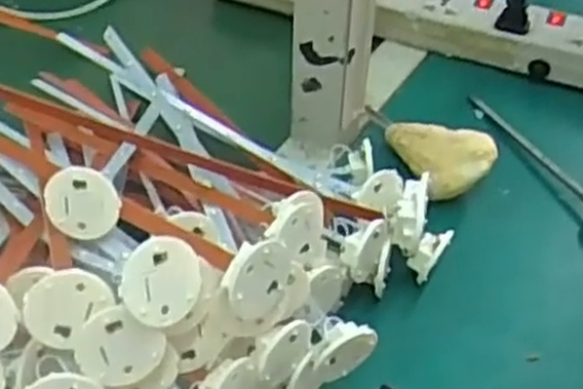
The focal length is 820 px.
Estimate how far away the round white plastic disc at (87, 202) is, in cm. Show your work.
Opposite edges: (43, 201), (122, 201)
True size: about 4.1 cm
Apparent size = 122 - 43 = 79 px
Depth = focal length * true size / apparent size = 820 * 4.1 / 79 = 42.6 cm
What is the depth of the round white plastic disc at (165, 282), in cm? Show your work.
Opposite edges: (160, 236), (160, 329)
True size: about 4.1 cm
Apparent size = 329 - 236 = 93 px
Depth = focal length * true size / apparent size = 820 * 4.1 / 93 = 36.2 cm
